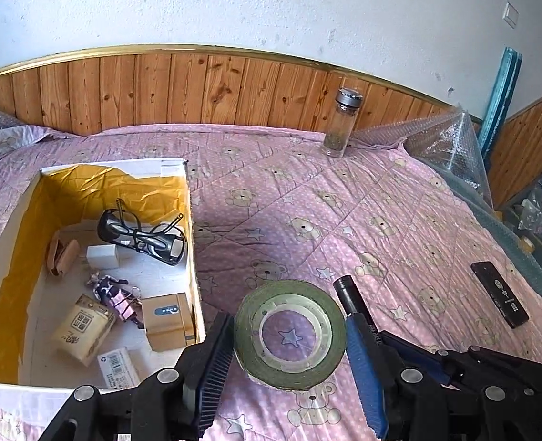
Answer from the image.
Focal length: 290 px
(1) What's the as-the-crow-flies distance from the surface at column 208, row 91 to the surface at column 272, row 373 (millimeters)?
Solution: about 723 millimeters
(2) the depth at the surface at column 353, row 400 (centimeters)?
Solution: about 28.1 centimeters
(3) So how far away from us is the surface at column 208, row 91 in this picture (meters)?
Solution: about 0.692 meters
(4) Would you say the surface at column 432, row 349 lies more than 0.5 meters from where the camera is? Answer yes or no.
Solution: no
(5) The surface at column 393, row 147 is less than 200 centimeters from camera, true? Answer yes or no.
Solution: yes
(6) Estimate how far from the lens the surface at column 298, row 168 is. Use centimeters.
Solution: about 67.7 centimeters
